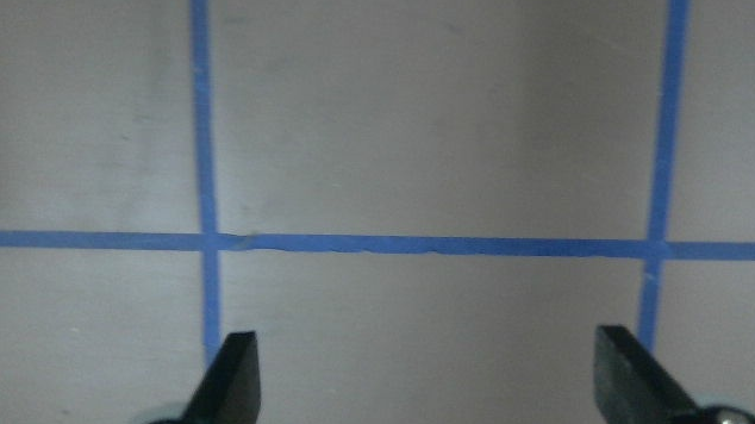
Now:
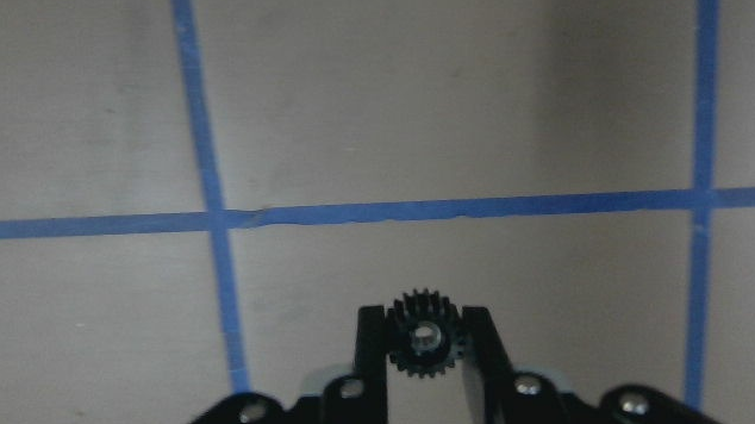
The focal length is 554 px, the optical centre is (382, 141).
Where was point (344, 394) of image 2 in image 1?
on the gripper
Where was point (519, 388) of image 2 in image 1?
on the gripper
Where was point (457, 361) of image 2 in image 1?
on the gripper
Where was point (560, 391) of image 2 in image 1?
on the gripper
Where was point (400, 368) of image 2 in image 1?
on the gripper
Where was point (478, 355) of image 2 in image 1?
on the gripper
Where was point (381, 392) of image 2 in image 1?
on the gripper
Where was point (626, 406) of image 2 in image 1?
on the gripper
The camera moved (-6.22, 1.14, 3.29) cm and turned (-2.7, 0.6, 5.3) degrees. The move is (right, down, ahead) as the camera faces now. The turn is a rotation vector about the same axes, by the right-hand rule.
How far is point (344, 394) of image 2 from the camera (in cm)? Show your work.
Match in image 1: it moves with the camera, so can't triangulate
Depth ~ 11.2 cm
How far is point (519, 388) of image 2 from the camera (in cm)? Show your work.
Match in image 1: it moves with the camera, so can't triangulate
Depth ~ 11.2 cm
